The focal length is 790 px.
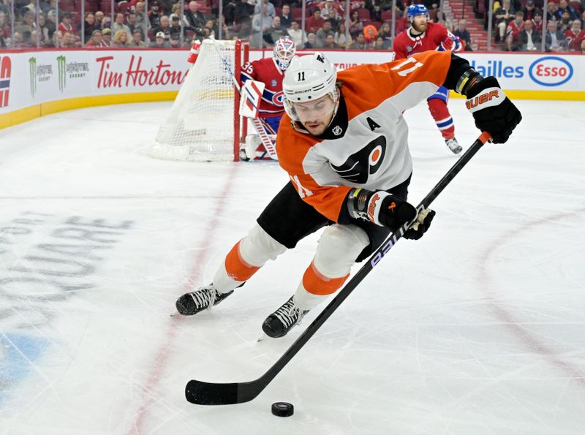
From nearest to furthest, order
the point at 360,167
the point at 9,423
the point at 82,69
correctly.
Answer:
the point at 9,423
the point at 360,167
the point at 82,69

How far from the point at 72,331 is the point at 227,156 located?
3423mm

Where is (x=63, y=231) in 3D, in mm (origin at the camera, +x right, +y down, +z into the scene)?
(-1081, 66, 3738)

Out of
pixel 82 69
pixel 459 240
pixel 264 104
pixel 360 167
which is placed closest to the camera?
pixel 360 167

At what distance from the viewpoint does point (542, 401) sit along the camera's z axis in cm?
205

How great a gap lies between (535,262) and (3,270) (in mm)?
2176

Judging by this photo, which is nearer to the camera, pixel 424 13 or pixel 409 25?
pixel 424 13

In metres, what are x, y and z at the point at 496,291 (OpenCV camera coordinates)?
(0.76, 0.28, 2.95)

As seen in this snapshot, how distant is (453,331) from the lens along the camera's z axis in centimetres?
255

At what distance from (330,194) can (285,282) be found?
2.94ft

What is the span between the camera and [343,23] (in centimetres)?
1059

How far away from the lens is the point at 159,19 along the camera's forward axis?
10.0 meters

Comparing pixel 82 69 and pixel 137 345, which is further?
pixel 82 69

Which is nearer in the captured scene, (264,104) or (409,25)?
(264,104)

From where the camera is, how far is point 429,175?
17.4 ft

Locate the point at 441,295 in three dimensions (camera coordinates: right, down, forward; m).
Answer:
(0.55, 0.29, 2.90)

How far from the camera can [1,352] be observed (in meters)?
2.30

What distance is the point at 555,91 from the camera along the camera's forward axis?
34.4ft

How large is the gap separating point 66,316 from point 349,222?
1.04 meters

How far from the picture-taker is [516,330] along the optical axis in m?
2.55

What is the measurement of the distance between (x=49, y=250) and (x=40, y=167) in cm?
213

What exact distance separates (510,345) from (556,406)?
42cm

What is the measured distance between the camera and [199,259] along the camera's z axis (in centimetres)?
331
